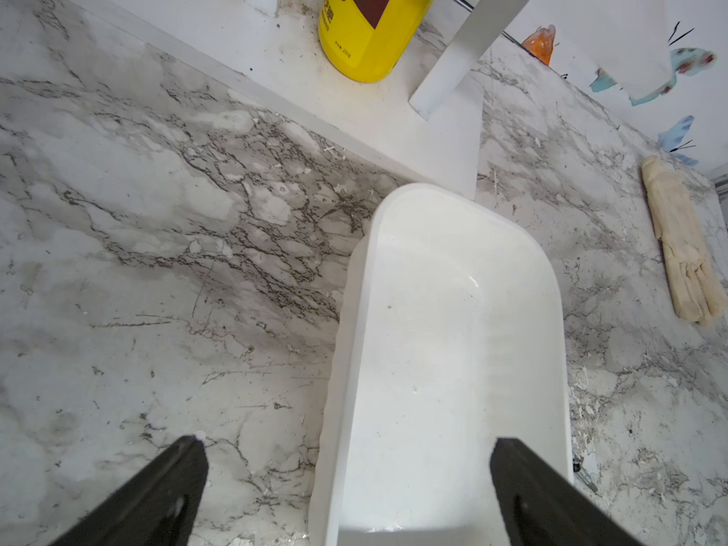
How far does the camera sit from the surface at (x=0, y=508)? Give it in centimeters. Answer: Approximately 13.0 cm
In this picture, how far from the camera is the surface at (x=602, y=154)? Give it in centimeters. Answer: Approximately 47.3 cm
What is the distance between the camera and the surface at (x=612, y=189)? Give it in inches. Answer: Approximately 18.1 in
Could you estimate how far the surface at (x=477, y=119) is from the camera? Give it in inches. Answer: Approximately 13.2 in
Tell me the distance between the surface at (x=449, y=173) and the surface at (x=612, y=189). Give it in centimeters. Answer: Approximately 31.8 cm
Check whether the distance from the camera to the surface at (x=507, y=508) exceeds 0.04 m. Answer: Yes
